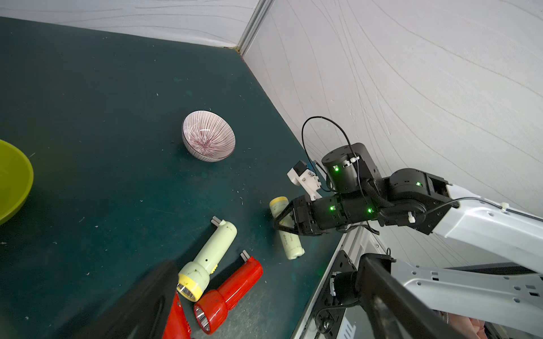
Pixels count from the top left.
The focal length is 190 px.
How far does the red flashlight at (219,300) sit from the gripper fingertips (centimetres)? Tell me briefly.
Answer:
Close to 24.0 cm.
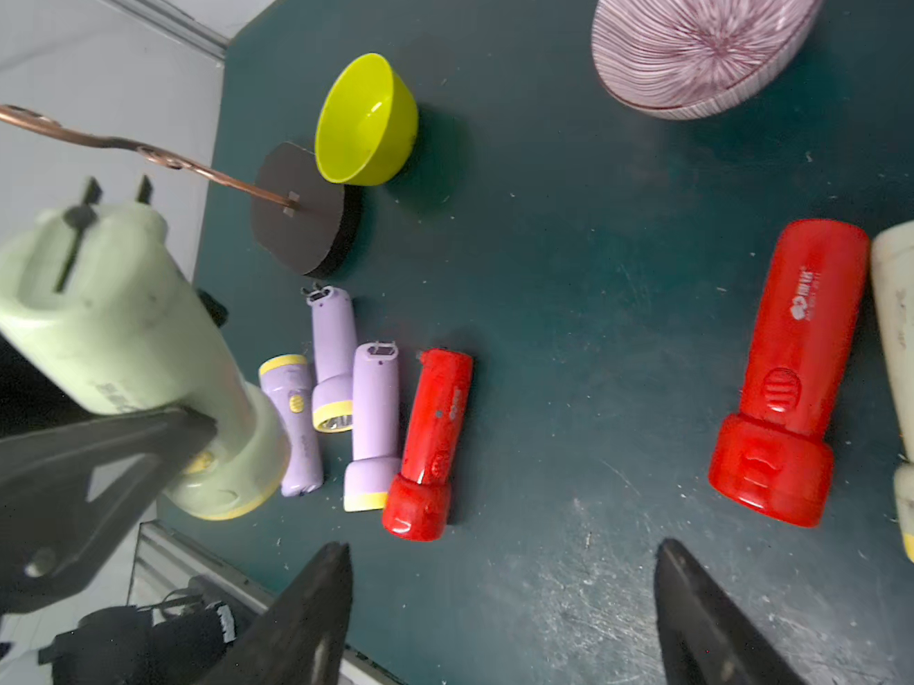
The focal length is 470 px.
How far does the glossy red plastic flashlight at (770,470) sit from the gripper fingertips (centimetres)? Tell me briefly.
Answer:
Close to 14.9 cm.
